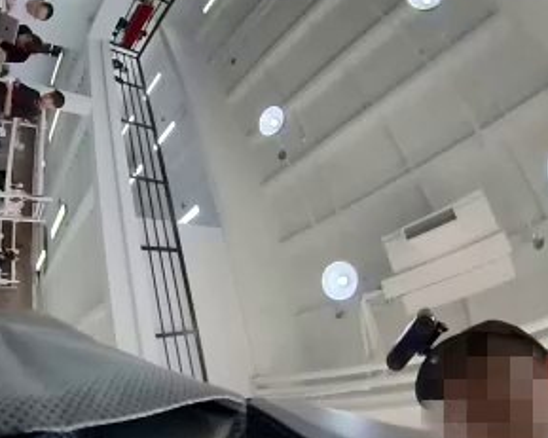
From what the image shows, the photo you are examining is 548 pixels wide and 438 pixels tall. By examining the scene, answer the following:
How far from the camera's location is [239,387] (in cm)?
418.2

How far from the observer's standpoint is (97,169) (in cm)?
378.4

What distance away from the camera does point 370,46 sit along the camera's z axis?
4711 mm

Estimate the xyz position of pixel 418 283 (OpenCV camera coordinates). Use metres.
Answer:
(1.767, 0.714, 3.515)

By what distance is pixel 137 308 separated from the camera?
3279 mm

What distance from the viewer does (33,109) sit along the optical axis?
8.115 feet

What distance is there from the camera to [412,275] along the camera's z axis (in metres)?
3.58

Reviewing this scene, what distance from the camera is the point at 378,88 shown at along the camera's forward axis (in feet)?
15.31

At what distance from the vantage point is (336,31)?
5023 mm

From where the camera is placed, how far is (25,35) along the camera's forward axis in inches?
79.70
